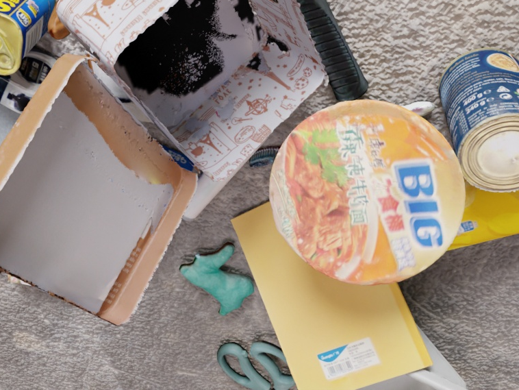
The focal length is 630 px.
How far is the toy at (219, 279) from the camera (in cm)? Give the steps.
Edges: (197, 253), (229, 313)
True span ≈ 7.8 cm
Span in pixels = √((229 − 197)² + (313 − 253)²) = 68 px
Distance from the camera = focal length × true span ÷ span in pixels = 630 × 7.8 ÷ 68 = 72.3 cm
